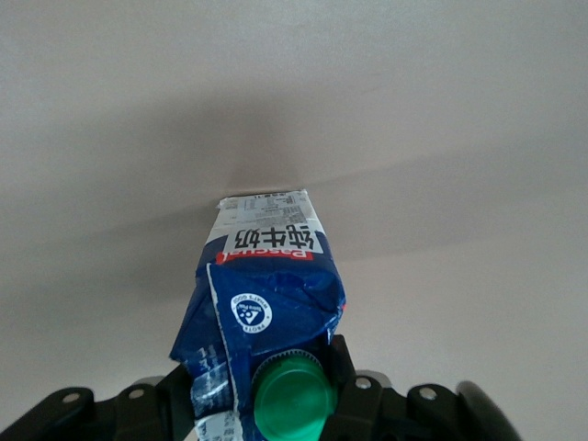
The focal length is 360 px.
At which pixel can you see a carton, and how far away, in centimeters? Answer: [270, 276], 12.9 centimeters
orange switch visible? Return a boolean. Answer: False
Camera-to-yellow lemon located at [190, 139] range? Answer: No yellow lemon in view.
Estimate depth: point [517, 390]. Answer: 44.8 centimeters.
